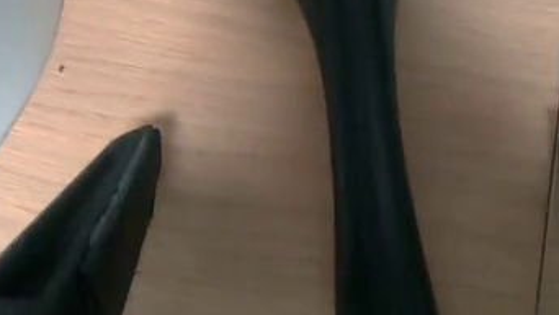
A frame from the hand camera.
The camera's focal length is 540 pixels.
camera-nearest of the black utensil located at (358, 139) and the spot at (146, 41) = black utensil located at (358, 139)
